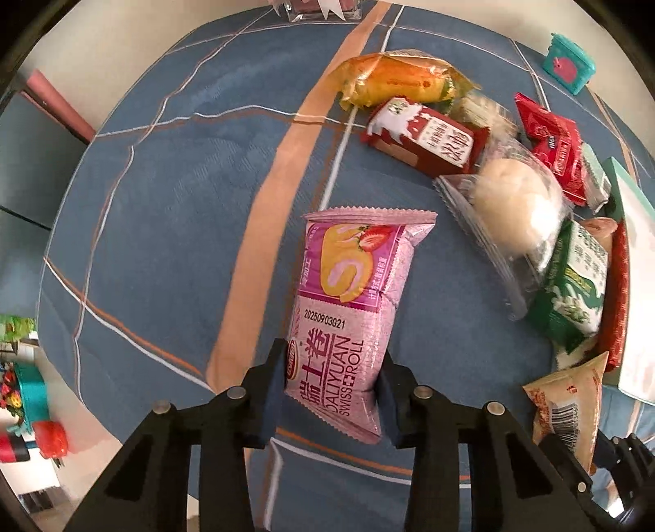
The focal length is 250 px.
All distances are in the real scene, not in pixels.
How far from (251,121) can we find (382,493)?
0.299m

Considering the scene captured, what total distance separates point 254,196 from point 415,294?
123 millimetres

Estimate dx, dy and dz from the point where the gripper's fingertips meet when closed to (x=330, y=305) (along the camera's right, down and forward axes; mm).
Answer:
(2, -26, -33)

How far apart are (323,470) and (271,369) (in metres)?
0.096

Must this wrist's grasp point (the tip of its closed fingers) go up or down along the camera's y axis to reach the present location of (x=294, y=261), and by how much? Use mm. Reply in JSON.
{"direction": "up", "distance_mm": 47}

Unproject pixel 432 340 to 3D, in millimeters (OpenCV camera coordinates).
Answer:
(62, 34, 135)

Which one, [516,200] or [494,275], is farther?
[494,275]

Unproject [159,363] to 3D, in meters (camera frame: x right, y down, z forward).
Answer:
(-0.125, 0.061, 0.151)

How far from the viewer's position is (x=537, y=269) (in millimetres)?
102

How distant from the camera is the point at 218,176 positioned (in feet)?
0.551

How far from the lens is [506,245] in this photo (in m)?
0.108

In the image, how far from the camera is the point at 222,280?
0.507 feet

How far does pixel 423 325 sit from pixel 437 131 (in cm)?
12.4

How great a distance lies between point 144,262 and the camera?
16.5 cm

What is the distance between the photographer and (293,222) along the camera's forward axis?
0.155 m

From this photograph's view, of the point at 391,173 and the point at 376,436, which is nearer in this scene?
the point at 376,436

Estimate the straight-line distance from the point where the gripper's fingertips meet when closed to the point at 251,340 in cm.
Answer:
4.8

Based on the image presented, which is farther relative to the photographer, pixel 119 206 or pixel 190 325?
pixel 119 206

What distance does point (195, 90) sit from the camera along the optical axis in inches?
7.81

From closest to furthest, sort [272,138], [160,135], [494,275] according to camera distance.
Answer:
1. [494,275]
2. [272,138]
3. [160,135]

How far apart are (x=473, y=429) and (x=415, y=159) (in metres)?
0.149

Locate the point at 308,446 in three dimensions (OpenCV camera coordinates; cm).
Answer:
(-1.1, 10.2, 13.1)

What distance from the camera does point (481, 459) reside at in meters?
0.051

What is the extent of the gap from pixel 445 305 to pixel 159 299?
0.196 meters

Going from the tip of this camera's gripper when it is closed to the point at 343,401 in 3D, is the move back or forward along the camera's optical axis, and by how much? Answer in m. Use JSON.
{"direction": "back", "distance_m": 0.039}

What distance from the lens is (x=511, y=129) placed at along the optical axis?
13.2 cm

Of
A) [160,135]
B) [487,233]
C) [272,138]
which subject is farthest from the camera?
[160,135]
